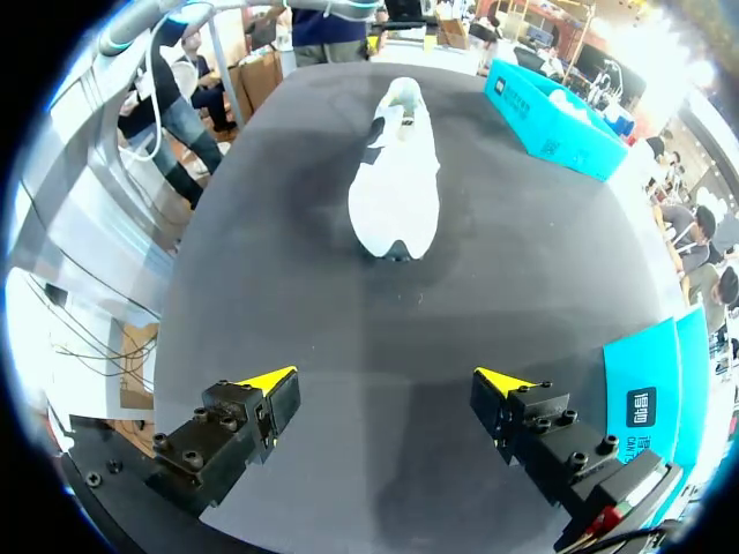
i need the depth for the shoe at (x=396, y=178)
0.236 meters

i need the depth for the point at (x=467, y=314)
0.263 meters

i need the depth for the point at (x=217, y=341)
0.232 meters

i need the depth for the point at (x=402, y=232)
0.236 meters

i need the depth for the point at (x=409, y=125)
0.271 meters

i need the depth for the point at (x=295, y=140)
0.379 meters

